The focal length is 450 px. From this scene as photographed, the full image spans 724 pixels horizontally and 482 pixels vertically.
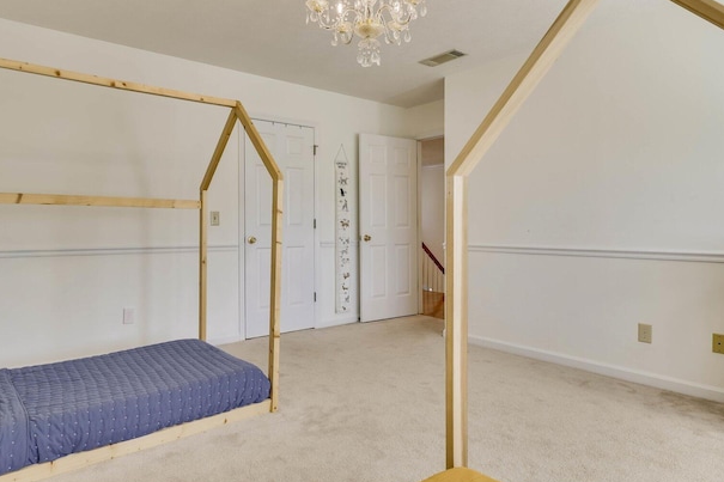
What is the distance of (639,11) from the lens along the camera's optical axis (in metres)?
2.86

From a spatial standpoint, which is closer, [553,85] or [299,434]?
[299,434]

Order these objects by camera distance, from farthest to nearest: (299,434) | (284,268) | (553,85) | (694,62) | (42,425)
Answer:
(284,268) > (553,85) > (694,62) > (299,434) > (42,425)

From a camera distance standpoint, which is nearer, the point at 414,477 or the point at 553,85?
the point at 414,477

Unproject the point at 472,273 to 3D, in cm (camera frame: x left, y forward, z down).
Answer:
(-97, 395, 28)

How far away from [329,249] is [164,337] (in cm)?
179

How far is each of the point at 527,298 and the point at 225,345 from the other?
2.55 metres

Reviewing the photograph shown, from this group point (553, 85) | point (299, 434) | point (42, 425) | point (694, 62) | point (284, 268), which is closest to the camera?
point (42, 425)

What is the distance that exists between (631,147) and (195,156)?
329 cm

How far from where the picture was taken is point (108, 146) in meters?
3.33

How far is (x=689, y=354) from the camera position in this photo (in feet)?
8.96

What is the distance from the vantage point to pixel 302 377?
9.90ft

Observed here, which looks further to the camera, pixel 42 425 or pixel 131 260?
pixel 131 260

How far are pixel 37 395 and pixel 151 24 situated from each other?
241cm

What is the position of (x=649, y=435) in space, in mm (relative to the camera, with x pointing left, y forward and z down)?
(-1380, 2172, 937)

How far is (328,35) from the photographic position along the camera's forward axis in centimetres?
321

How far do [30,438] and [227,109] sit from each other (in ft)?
9.46

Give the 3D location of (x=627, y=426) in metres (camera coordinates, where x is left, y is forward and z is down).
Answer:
(-1.34, 2.28, 0.94)

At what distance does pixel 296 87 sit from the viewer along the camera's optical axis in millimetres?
4351

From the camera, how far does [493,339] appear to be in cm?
382

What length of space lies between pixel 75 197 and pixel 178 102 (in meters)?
1.53

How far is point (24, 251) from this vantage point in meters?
2.99

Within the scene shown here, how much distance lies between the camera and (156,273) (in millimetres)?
3539
